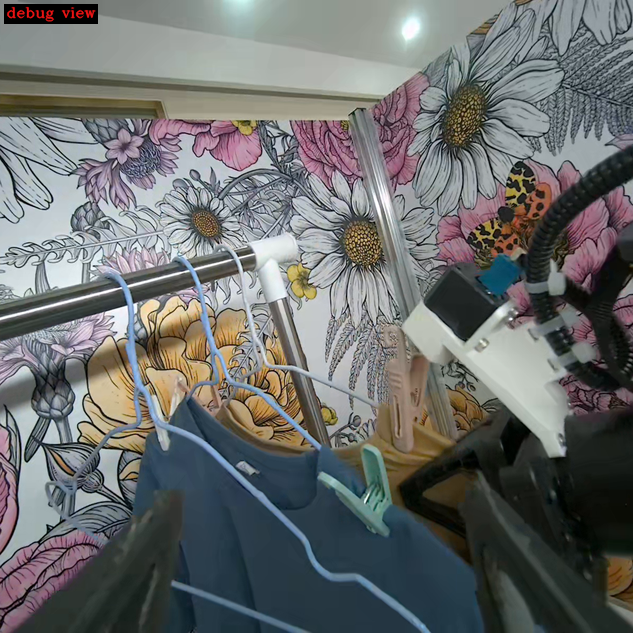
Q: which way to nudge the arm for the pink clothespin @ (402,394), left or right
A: right
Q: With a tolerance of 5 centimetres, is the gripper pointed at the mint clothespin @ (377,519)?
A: No.
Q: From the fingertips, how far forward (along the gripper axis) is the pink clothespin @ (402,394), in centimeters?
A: 11
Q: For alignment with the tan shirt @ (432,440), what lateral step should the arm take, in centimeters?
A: right by 6
